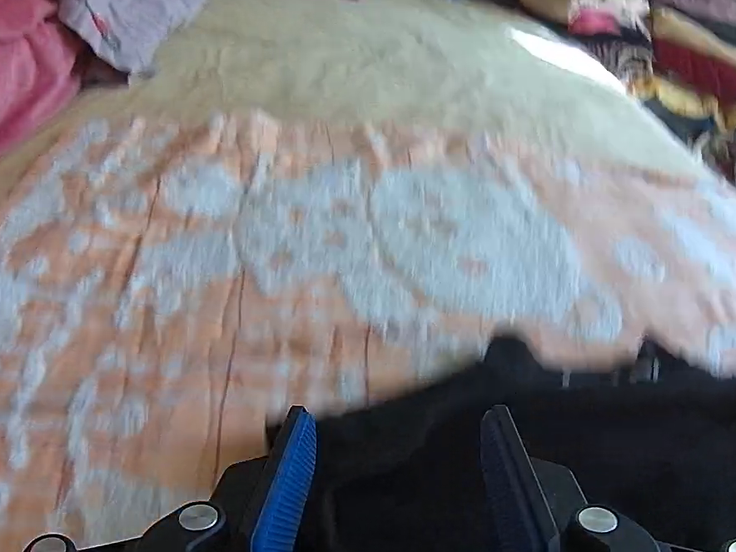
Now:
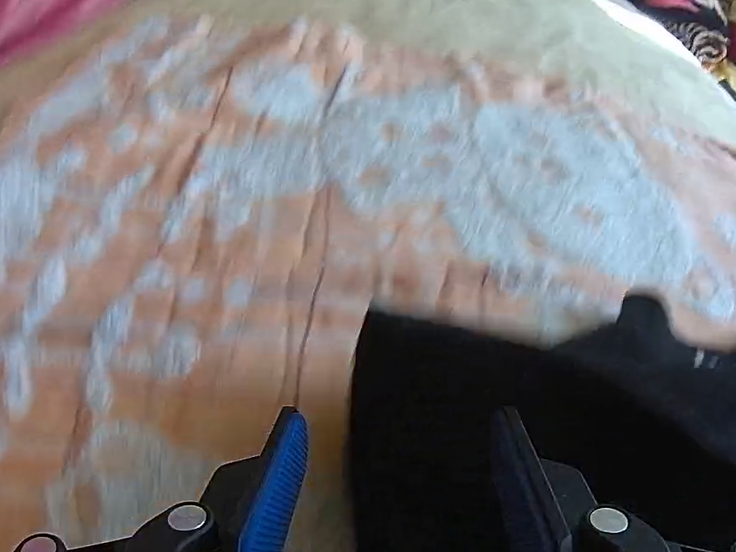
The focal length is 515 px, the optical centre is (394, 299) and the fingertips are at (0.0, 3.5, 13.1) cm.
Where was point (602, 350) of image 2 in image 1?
[466, 387]
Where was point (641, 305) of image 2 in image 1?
[503, 344]
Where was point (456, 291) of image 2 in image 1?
[344, 348]
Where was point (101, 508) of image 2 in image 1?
[86, 528]
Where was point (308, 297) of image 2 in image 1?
[225, 365]
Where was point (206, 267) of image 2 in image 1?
[149, 348]
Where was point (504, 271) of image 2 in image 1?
[384, 327]
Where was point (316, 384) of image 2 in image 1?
[233, 431]
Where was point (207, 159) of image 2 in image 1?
[145, 257]
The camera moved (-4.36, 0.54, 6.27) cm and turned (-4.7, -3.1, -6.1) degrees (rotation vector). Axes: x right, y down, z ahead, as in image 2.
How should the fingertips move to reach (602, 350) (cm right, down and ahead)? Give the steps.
In image 1: (466, 387)
Lens distortion: too large to triangulate
Depth ≈ 20.7 cm
Right of the camera ≈ 8.9 cm
Down from the camera ≈ 2.2 cm
Offset = (right, down, depth) - fingertips = (8.9, 2.2, 20.7) - (0.0, 3.5, 13.1) = (8.9, -1.3, 7.6) cm
Is that point where the fingertips would close? no
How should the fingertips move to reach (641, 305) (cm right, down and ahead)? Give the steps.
In image 1: (503, 344)
Lens distortion: too large to triangulate
Depth ≈ 23.5 cm
Right of the camera ≈ 12.3 cm
Down from the camera ≈ 0.3 cm
Offset = (right, down, depth) - fingertips = (12.3, 0.3, 23.5) - (0.0, 3.5, 13.1) = (12.3, -3.2, 10.4) cm
Is that point where the fingertips would close? no
